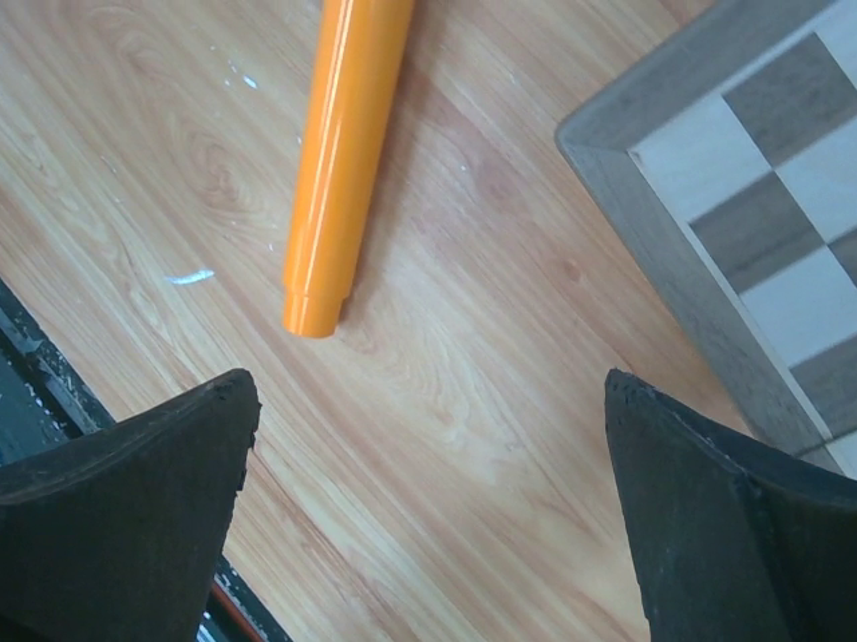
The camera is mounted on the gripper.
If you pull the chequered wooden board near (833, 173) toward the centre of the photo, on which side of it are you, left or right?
Left.

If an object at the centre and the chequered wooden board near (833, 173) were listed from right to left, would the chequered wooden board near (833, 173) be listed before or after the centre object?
Before.

